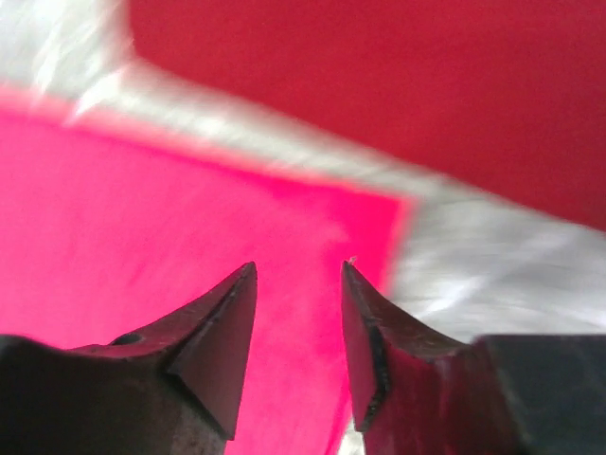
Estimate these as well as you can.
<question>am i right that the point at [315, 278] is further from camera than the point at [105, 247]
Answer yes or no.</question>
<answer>no</answer>
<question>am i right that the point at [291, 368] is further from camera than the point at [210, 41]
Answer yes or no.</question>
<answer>yes</answer>
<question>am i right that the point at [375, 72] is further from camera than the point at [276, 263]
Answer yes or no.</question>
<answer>no</answer>
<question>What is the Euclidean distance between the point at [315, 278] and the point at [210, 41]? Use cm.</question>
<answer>They're about 13.0 cm apart.</answer>
